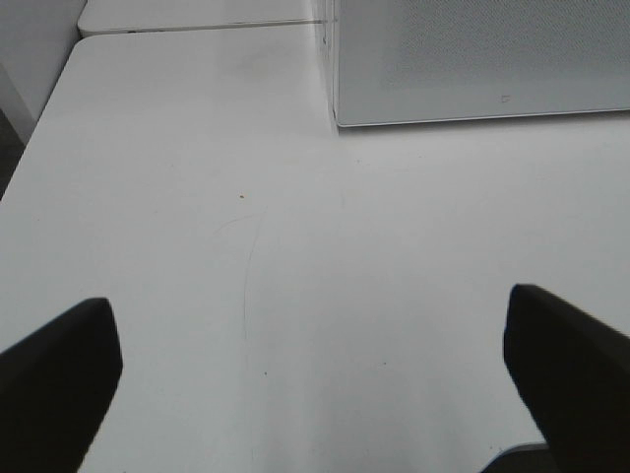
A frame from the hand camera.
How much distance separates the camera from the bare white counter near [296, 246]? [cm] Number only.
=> 44.3
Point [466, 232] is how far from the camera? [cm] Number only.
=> 44.5
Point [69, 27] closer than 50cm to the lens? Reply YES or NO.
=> NO.
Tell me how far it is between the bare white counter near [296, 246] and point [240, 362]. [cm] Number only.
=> 11.6
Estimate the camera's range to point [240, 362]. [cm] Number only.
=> 37.3
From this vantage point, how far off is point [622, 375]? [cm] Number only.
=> 8.1
